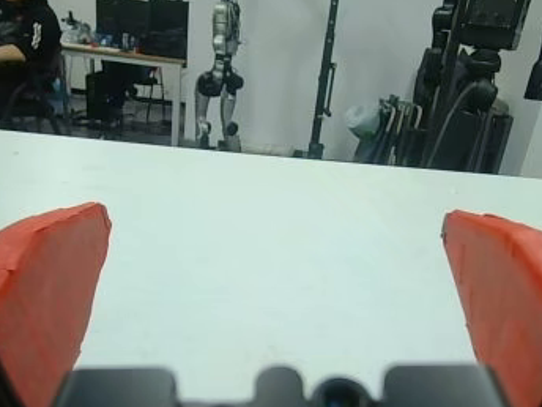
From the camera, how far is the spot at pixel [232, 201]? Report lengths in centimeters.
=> Estimated at 50.4 cm.
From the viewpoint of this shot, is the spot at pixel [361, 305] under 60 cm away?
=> Yes
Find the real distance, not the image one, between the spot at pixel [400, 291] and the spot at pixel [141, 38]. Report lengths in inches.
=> Straight line: 140.5 in.
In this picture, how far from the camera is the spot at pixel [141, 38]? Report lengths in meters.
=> I'd say 3.534 m.
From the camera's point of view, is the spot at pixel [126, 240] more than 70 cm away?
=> No
